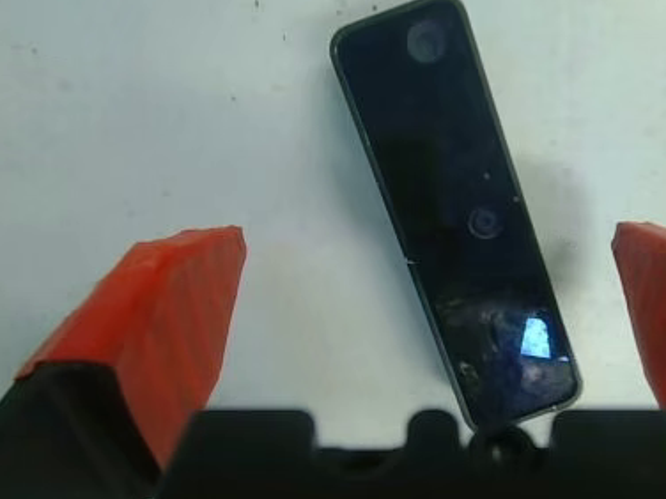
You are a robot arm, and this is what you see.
1. Quick one: depth of the spot at (293, 250) in centimetres? Just the number.
13.4
2. Quick one: depth of the spot at (491, 261) in centimetres? Just the number.
11.5
3. Quick one: depth of the spot at (358, 411) in centimetres? Just the number.
13.9
4. Quick one: depth of the spot at (142, 354) in centimetres? Just the number.
8.4
5. Quick one: depth of the spot at (71, 301) in centimetres? Just the number.
14.2
6. Quick one: depth of the spot at (18, 176) in centimetres? Just the number.
13.9
